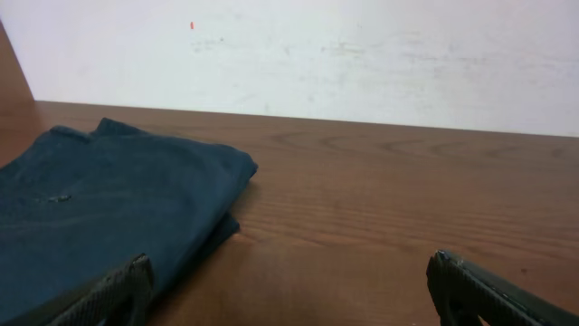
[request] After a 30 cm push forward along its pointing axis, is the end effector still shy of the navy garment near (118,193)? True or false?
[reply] False
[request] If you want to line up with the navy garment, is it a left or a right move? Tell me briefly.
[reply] Left, as far as I can tell.
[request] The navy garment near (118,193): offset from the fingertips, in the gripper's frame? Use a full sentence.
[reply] Go 15.6 cm to the left, 6.7 cm down and 15.2 cm forward.
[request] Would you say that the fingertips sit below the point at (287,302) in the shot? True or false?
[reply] False.
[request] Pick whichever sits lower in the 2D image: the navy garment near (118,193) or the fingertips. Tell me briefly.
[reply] The fingertips are lower in the 2D image.
